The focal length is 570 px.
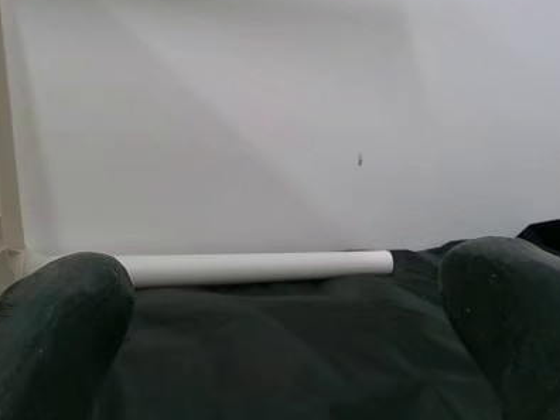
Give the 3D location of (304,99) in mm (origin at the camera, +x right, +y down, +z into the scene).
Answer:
(23, -111, 574)

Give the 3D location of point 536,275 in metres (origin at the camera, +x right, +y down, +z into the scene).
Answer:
(0.036, 0.009, 0.082)

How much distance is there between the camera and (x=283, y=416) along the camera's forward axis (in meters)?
0.325

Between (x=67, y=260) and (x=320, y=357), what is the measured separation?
32.5 centimetres

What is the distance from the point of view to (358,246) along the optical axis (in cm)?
61.9

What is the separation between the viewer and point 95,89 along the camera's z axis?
529 mm

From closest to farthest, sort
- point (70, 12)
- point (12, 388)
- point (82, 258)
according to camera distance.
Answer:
point (12, 388), point (82, 258), point (70, 12)

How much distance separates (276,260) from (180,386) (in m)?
0.210

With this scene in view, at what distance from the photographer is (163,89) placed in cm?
54.3

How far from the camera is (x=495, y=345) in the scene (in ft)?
0.284

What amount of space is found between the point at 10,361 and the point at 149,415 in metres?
0.289

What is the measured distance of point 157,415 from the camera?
1.076ft

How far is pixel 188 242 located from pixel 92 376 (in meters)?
0.517

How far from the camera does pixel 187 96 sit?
0.550 metres

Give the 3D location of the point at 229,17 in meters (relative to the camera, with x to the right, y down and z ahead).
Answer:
(-0.049, -0.182, 0.533)

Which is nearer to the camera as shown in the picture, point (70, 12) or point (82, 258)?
point (82, 258)

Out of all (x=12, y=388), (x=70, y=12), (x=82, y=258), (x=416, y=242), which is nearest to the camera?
(x=12, y=388)

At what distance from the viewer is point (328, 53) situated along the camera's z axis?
1.846ft

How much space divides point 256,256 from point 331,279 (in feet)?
0.251

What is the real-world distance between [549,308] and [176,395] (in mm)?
307

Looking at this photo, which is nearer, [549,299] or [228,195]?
[549,299]

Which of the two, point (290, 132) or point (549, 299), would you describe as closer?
point (549, 299)

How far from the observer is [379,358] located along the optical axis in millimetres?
391
